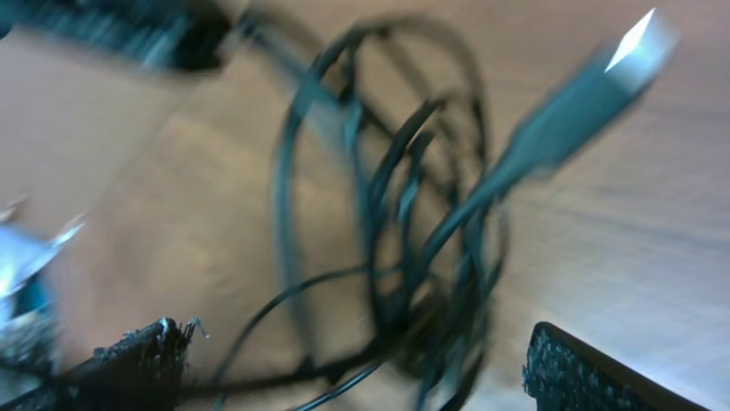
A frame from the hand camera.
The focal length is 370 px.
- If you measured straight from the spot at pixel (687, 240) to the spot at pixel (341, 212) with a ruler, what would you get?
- 31.2 cm.
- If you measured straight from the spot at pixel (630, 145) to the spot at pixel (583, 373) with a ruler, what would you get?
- 31.8 cm.
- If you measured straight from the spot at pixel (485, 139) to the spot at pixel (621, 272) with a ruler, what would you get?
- 17.7 cm.
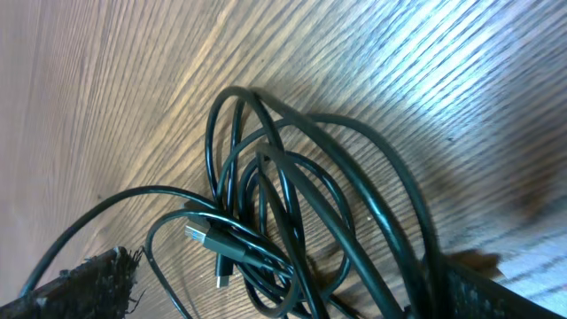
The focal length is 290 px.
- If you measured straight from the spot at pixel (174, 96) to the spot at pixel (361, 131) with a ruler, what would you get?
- 14.1 cm.
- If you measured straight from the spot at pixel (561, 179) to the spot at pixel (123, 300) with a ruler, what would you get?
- 14.9 cm.
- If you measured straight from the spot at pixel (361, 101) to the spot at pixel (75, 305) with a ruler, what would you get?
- 12.3 cm.
